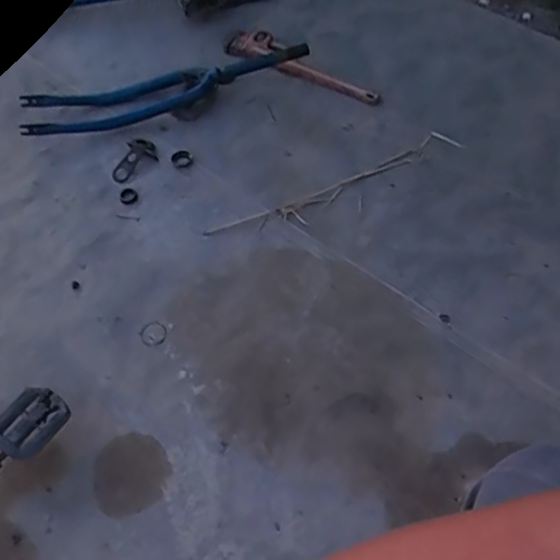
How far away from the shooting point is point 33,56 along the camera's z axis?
4.123 ft

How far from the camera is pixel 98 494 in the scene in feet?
2.502

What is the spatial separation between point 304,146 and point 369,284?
14.39 inches

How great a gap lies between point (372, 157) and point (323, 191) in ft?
0.408

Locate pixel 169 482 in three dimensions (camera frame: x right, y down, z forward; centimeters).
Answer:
(-15.0, 27.6, 77.0)

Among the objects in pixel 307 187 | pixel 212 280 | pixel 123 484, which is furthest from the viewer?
pixel 307 187

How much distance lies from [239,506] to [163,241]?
0.468 meters

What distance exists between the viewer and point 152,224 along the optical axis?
3.342 ft

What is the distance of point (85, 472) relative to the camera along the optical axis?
0.777 metres

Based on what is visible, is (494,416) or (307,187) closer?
(494,416)

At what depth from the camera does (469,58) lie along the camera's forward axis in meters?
1.219

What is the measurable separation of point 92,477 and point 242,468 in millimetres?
205

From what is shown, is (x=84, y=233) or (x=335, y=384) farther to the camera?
(x=84, y=233)

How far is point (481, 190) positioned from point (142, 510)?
789mm

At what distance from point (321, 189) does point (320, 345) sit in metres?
0.340

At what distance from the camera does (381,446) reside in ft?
2.612

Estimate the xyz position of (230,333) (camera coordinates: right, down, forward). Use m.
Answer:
(-0.078, 0.084, 0.892)

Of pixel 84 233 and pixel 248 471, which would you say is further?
pixel 84 233

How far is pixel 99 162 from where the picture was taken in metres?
1.096

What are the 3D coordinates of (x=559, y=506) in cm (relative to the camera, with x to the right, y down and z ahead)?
(12.7, 10.3, 25.7)

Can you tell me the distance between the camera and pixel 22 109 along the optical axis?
1.166 m

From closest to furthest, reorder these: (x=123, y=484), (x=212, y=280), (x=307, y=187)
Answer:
(x=123, y=484)
(x=212, y=280)
(x=307, y=187)

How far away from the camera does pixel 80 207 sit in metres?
1.035
